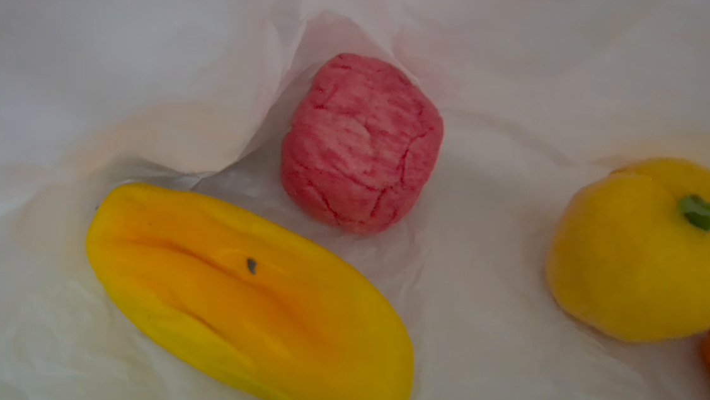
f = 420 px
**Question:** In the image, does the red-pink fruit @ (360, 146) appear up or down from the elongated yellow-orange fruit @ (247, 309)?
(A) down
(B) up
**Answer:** (B)

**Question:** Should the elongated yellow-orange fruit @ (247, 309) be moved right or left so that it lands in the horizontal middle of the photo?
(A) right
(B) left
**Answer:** (A)

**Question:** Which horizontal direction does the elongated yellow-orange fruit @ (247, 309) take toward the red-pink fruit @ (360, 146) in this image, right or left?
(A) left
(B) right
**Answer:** (B)

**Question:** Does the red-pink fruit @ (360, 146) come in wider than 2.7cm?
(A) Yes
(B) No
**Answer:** (A)

